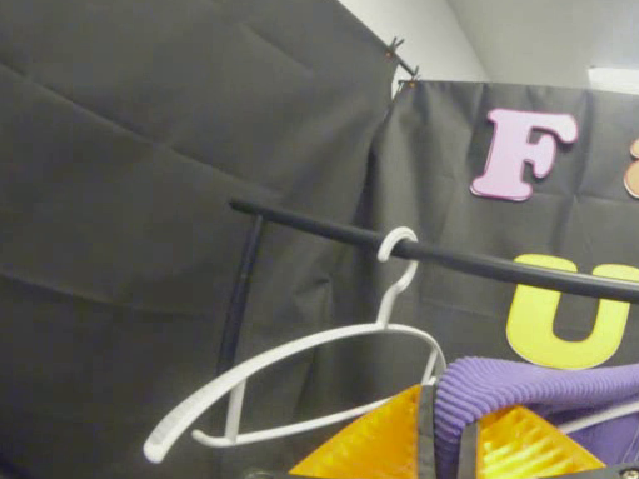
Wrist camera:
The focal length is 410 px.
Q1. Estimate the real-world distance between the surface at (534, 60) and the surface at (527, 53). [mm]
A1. 95 mm

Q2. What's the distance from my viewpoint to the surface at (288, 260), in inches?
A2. 40.6 in

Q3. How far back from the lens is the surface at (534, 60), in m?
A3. 2.258 m

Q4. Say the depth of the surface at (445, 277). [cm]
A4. 95.6 cm

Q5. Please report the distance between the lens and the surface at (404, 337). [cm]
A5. 91.3 cm

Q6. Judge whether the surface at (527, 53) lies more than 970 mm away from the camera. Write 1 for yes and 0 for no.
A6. 1

